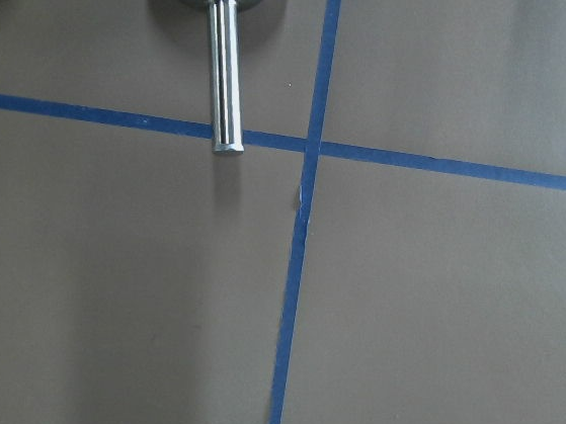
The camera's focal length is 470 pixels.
The surface at x=496, y=151 is how far from the camera, in millimeters?
=> 337
What's the distance from my viewpoint to the surface at x=553, y=62, in millimeters?
=> 336
Distance of the surface at x=219, y=399 from the lens, in millimeters?
=> 334
distance camera the surface at x=107, y=196
Answer in millimeters.
=> 328
What is the distance between the surface at x=498, y=380 and the surface at x=496, y=151, measured point to point, in millimeters?
=> 169
